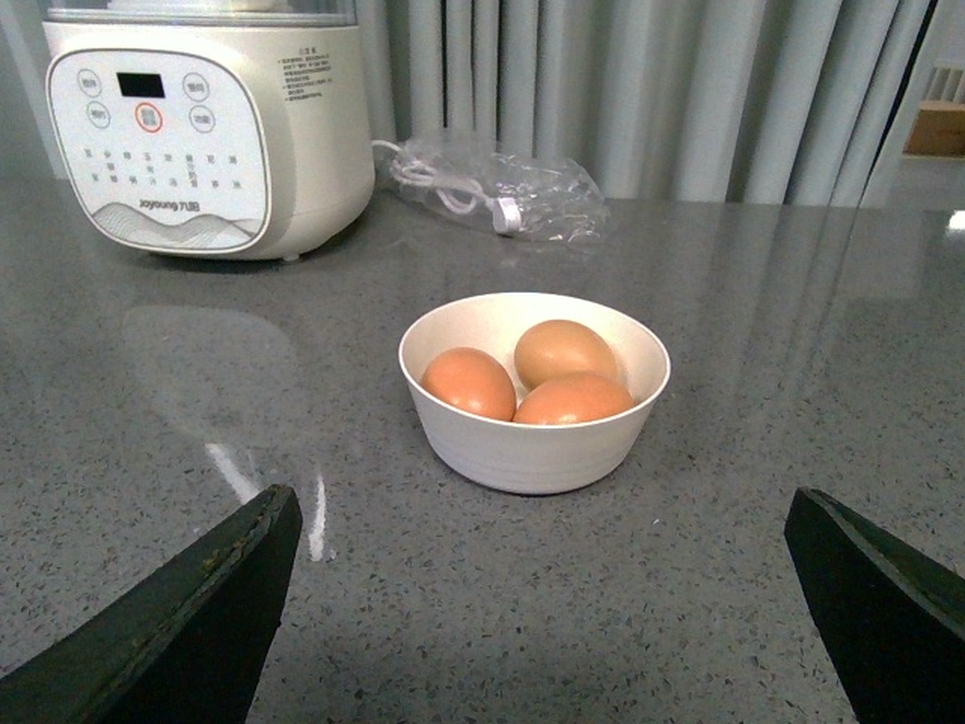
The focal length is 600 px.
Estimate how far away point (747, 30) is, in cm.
57.0
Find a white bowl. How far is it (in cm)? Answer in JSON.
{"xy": [507, 456], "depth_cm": 22.9}
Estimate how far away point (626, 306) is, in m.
0.420
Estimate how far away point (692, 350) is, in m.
0.364
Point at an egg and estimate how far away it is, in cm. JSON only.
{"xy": [468, 377], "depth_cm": 25.6}
